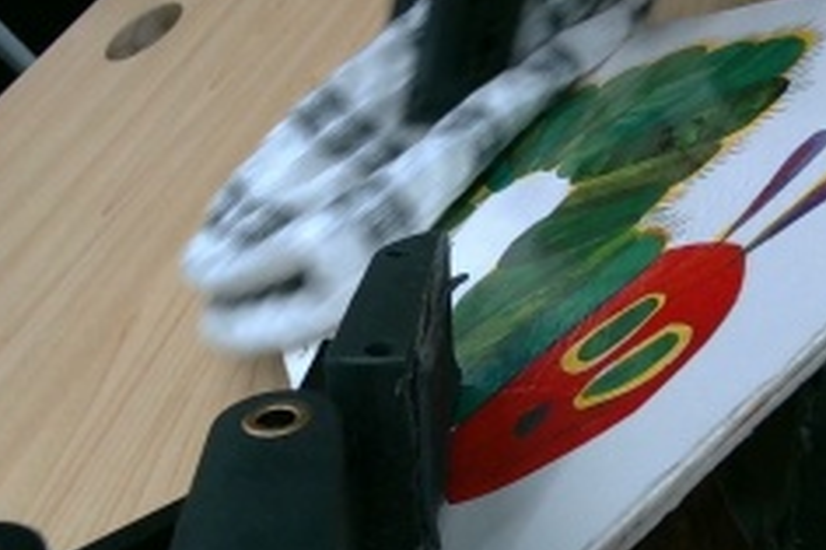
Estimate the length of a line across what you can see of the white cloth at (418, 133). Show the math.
Physical size ≈ 4.3 cm
Edges: (348, 63), (467, 182)
Size in the image = √((467 - 348)² + (182 - 63)²) = 168 px
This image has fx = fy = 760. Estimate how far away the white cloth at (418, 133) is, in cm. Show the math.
Depth = focal length × physical size / size in the image = 760 × 4.3 / 168 = 19.5 cm
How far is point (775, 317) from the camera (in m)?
0.08
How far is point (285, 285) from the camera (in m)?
0.18
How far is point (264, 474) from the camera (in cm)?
6.6
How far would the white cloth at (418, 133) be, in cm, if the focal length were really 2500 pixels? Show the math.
Depth = focal length × physical size / size in the image = 2500 × 4.3 / 168 = 64.0 cm
